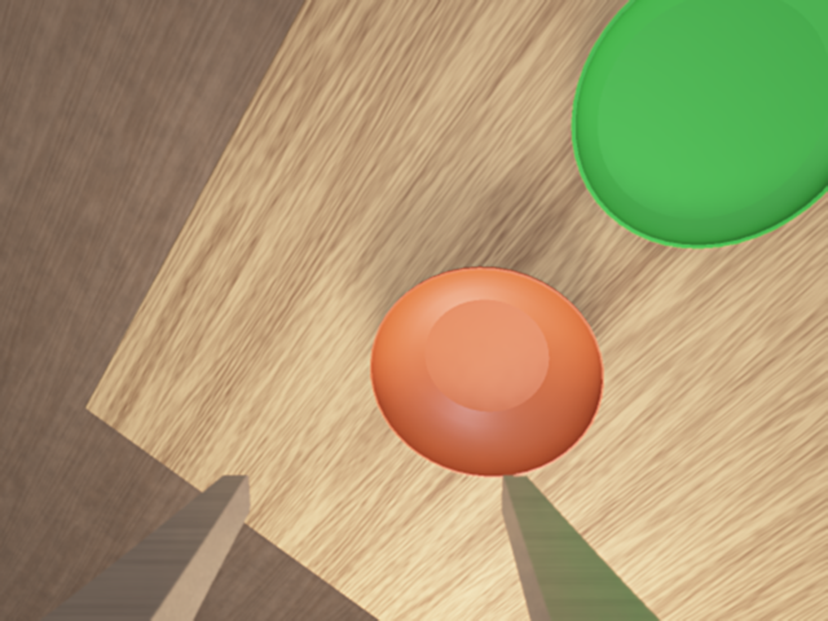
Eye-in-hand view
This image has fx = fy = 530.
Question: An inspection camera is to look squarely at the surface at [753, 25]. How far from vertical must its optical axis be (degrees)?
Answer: 0°

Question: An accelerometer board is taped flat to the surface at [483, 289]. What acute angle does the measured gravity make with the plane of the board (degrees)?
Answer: 60°

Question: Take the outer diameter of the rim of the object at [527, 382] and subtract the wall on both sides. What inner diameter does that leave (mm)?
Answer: 140mm

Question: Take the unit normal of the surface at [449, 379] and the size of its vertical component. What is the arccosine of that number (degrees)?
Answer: 0°

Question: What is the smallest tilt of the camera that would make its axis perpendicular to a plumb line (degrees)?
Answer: 67°

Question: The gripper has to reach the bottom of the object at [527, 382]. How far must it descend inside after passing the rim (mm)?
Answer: 33mm

